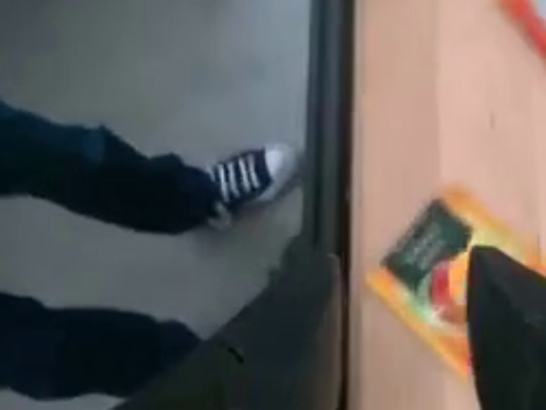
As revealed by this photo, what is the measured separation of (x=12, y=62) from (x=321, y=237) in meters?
1.768

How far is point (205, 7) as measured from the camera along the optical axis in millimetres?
1636

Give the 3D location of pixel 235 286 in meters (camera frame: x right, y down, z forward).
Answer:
(-0.065, 0.153, 1.374)

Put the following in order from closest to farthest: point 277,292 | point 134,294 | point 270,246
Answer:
point 277,292
point 270,246
point 134,294

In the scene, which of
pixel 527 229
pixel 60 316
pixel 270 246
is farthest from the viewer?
pixel 270 246

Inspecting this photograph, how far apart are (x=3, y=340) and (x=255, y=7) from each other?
910 millimetres

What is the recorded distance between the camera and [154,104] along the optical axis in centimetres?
164.3

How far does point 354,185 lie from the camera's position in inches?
15.08

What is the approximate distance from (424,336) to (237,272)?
105.2cm

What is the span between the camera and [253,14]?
1553 millimetres

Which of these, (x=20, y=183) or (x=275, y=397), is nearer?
(x=275, y=397)

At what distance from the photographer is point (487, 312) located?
0.093 m

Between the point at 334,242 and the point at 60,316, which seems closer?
the point at 334,242

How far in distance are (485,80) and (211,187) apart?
1.054 m

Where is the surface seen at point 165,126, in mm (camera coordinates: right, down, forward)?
(-234, -178, 1613)

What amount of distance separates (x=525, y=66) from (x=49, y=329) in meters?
0.850

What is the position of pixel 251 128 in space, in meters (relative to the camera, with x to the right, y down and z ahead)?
(-0.040, -0.161, 1.485)

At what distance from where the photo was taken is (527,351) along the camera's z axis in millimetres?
79

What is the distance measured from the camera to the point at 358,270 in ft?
1.211

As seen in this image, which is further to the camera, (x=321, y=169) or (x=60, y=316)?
(x=60, y=316)

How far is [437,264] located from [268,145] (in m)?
1.080

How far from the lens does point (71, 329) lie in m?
1.072

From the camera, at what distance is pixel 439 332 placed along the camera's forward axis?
0.335m
